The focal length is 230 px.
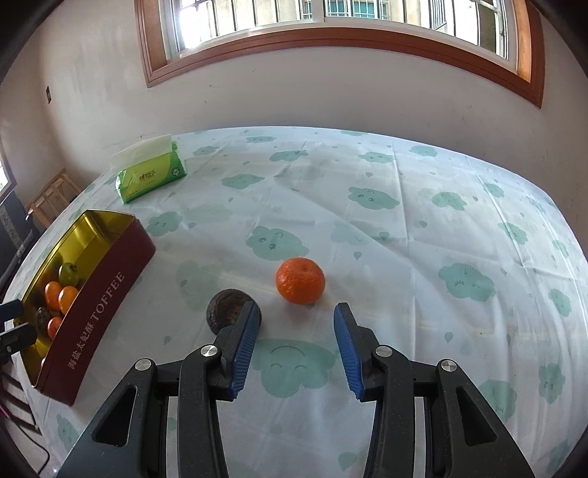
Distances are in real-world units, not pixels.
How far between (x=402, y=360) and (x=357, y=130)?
0.72 meters

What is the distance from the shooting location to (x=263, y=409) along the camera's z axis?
0.12m

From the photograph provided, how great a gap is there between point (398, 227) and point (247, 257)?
164 mm

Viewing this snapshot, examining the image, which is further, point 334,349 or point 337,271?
point 337,271

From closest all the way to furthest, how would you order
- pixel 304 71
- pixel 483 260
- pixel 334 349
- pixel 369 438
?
pixel 369 438, pixel 334 349, pixel 483 260, pixel 304 71

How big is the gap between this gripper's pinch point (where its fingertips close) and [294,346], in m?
0.04

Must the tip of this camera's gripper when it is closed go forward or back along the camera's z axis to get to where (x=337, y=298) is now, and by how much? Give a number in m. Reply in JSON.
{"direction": "forward", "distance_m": 0.052}

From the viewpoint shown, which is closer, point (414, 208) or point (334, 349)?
point (334, 349)

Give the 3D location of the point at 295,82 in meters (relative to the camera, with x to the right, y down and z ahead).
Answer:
(0.000, -0.526, 0.576)

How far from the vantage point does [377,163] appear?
0.34m

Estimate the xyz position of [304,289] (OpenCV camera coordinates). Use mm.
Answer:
(7, 30, 163)

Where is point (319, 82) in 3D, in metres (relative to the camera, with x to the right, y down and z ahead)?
(0.074, -0.511, 0.555)

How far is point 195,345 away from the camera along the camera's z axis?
0.16 m

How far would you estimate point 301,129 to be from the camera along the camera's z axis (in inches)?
18.26

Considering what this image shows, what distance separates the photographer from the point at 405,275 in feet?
0.61

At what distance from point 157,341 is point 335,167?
1.057 ft

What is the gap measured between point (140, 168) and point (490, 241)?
53.9cm

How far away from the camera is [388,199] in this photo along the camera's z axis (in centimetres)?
26.6

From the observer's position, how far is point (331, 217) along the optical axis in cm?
24.7

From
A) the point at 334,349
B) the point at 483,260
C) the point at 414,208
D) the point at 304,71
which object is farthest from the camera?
the point at 304,71

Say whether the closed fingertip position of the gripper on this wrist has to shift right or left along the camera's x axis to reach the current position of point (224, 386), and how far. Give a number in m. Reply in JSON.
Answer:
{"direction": "left", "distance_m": 0.025}

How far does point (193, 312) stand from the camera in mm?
179

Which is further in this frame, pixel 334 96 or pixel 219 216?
pixel 334 96

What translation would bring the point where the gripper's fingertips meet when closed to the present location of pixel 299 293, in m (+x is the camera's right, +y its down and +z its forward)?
(0.002, -0.004, 0.035)

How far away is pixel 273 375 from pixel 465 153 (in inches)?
31.24

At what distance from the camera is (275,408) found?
0.12 meters

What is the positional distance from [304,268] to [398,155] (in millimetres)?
322
